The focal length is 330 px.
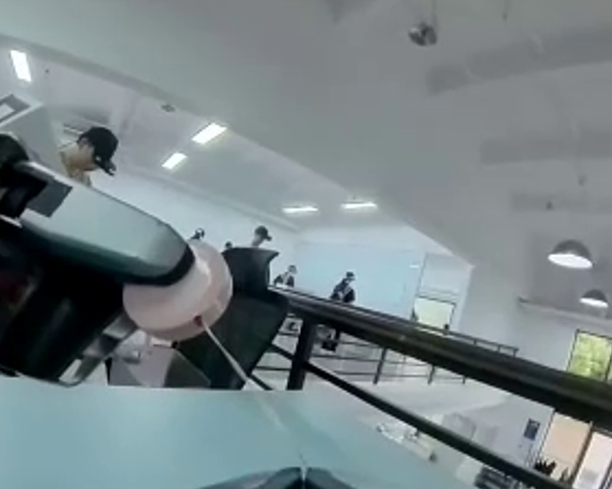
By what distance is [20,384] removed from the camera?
47.2cm

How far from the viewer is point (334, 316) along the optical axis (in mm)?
1091

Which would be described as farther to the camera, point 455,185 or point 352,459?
point 455,185

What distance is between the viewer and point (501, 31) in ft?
8.500

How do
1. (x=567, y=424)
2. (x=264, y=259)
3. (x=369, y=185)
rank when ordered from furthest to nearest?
1. (x=567, y=424)
2. (x=369, y=185)
3. (x=264, y=259)

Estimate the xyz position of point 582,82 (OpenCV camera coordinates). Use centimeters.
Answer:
(268.3, -172.0, 266.3)

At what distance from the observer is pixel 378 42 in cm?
316.6

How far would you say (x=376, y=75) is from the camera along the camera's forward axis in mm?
3395

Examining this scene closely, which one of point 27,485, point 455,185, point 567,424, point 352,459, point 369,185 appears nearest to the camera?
point 27,485

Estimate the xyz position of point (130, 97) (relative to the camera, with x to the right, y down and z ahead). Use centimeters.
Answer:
(-287.4, -252.0, 511.0)

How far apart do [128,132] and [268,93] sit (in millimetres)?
5006

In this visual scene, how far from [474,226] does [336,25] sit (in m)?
3.608

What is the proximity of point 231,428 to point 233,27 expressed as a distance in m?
2.941

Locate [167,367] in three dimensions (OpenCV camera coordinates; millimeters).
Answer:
(-506, 433, 1097)

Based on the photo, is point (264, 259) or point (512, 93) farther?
point (512, 93)

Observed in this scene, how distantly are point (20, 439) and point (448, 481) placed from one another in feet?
2.477

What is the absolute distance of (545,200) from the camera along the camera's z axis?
4.788 metres

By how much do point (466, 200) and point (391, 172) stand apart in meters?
1.621

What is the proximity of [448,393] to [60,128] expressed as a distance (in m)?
8.423

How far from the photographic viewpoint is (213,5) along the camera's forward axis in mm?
2402

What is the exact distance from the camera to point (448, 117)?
4.025 m

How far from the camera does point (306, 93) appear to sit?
3066 mm

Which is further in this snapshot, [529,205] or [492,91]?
[529,205]
